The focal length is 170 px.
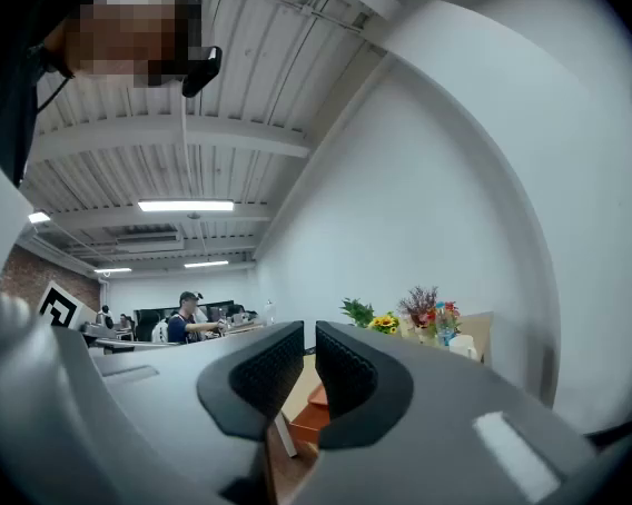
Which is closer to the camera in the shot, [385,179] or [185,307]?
[385,179]

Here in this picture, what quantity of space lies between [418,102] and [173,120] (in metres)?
2.190

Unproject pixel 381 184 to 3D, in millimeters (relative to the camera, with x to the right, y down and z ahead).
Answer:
(534, -552, 1255)

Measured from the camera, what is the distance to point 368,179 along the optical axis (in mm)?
1353

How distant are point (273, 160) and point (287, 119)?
2.270ft

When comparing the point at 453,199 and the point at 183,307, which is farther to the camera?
the point at 183,307

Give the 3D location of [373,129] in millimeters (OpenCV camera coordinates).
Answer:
(508, -1063, 1212)

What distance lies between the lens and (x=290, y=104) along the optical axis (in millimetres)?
1522

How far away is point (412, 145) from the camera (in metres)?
0.969

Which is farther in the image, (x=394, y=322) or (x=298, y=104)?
(x=298, y=104)

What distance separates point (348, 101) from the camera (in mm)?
1260

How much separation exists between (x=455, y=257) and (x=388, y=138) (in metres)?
1.010

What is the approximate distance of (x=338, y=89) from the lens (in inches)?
52.57

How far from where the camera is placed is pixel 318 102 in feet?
5.133

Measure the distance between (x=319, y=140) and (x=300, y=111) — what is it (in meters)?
0.461

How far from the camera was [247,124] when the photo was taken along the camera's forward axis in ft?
5.177

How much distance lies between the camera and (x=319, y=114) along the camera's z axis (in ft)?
5.460

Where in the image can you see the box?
(309, 404)
